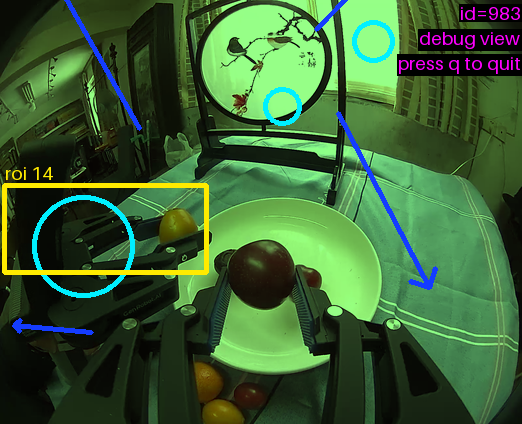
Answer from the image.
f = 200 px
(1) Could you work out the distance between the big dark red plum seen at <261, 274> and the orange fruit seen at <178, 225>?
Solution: 0.092 m
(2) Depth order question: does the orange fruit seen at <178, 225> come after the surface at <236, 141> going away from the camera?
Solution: no
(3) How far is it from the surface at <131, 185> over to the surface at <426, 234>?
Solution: 2.087 m
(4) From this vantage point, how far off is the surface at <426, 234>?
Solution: 0.268 m
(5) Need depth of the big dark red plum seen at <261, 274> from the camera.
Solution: 0.099 m
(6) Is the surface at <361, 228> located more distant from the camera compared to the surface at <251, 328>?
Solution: yes
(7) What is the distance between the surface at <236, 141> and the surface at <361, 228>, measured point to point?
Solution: 0.511 m
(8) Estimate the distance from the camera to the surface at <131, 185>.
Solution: 1.621 m
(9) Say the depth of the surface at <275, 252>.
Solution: 0.106 m
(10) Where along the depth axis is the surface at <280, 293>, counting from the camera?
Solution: 0.102 m
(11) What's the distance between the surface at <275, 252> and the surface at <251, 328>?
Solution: 0.135 m
